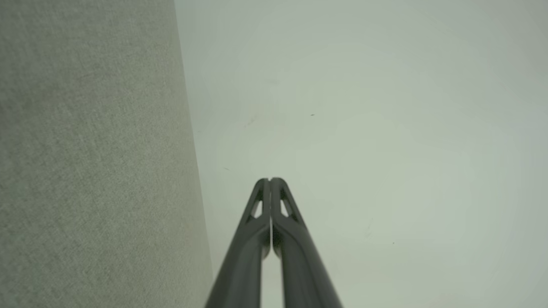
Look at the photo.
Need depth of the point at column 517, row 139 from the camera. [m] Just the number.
0.572
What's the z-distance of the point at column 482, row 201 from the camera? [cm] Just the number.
63.8
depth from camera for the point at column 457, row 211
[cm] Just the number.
65.1
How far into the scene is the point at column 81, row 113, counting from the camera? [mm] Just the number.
138
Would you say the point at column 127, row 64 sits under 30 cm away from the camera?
yes
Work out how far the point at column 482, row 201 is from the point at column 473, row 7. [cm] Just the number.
47.2
